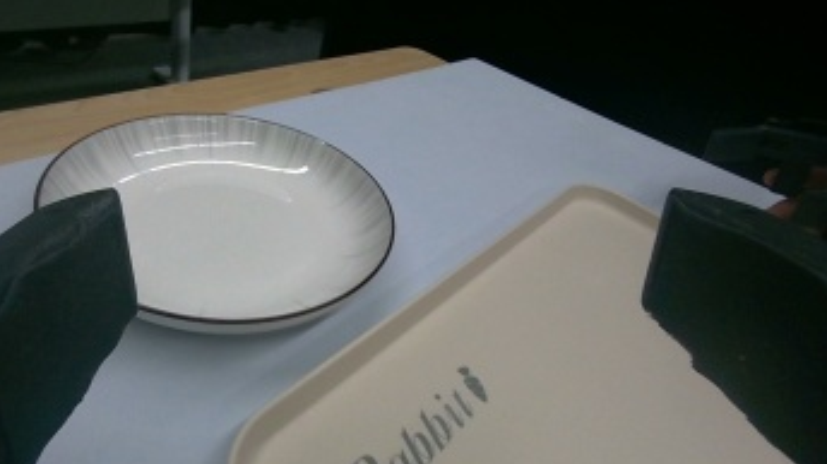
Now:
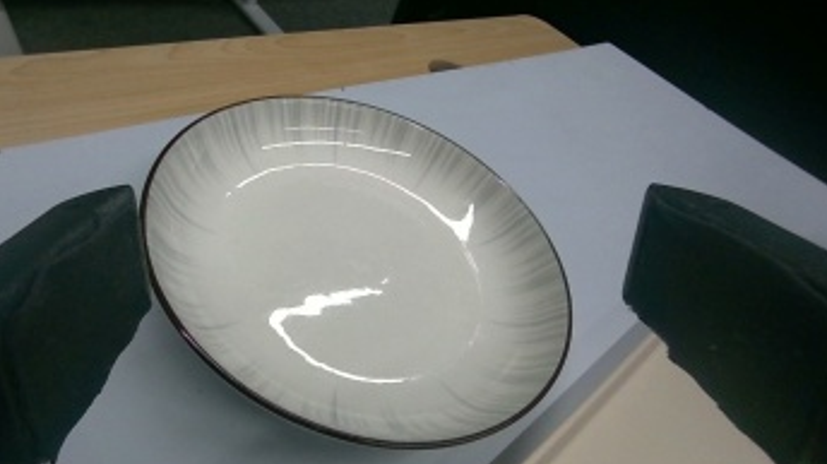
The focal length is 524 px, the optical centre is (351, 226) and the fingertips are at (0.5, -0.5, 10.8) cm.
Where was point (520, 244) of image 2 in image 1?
[363, 199]
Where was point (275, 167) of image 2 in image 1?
[157, 166]
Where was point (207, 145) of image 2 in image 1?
[96, 154]
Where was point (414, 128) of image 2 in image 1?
[274, 128]
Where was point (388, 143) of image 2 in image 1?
[254, 141]
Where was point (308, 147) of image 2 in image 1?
[186, 150]
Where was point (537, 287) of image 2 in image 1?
[373, 226]
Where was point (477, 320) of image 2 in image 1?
[329, 258]
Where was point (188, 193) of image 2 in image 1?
[81, 190]
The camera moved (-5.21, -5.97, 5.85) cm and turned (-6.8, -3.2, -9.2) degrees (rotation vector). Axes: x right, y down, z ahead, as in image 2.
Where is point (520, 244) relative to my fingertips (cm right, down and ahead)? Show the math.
In image 1: (363, 199)
Lens distortion: small
Without the rotation = (363, 199) rotated by (6.8, 3.2, 9.2) degrees = (402, 141)
Parallax in x = 402 - 520 = -118 px
Pixels from centre = 402 - 351 = 51 px
Depth = (focal length · move right - pixels from centre · move ahead) / parallax = (524 · (-5.21) - 51 · 5.85) / (-118) = (-2730.04 - 298.35) / (-118) = -3028.39 / (-118) = 25.7 cm
Right of the camera = (x - centre x) · depth / focal length = (520 - 351) · 25.7 / 524 = 8.3 cm
Down from the camera = (y - centre y) · depth / focal length = (244 - 226) · 25.7 / 524 = 0.9 cm
From the fingertips = (right, down, depth) - fingertips = (8.3, 0.9, 25.7) - (0.5, -0.5, 10.8) = (7.8, 1.4, 14.9) cm
Is that point where the fingertips would close? no
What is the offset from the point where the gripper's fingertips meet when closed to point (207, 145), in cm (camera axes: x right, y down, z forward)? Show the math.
In image 1: (96, 154)
Lens distortion: small
Without the rotation = (96, 154) rotated by (6.8, 3.2, 9.2) degrees = (144, 54)
Parallax in y = 54 - 145 = -91 px
Pixels from centre = 54 - 226 = -172 px
Depth = (focal length · move down - pixels from centre · move ahead) / parallax = (524 · (-5.97) - (-172) · 5.85) / (-91) = (-3128.28 - (-1006.2)) / (-91) = -2122.08 / (-91) = 23.3 cm
Right of the camera = (x - centre x) · depth / focal length = (207 - 351) · 23.3 / 524 = -6.4 cm
Down from the camera = (y - centre y) · depth / focal length = (145 - 226) · 23.3 / 524 = -3.6 cm
From the fingertips = (right, down, depth) - fingertips = (-6.4, -3.6, 23.3) - (0.5, -0.5, 10.8) = (-6.9, -3.1, 12.5) cm
Is that point where the fingertips would close? no
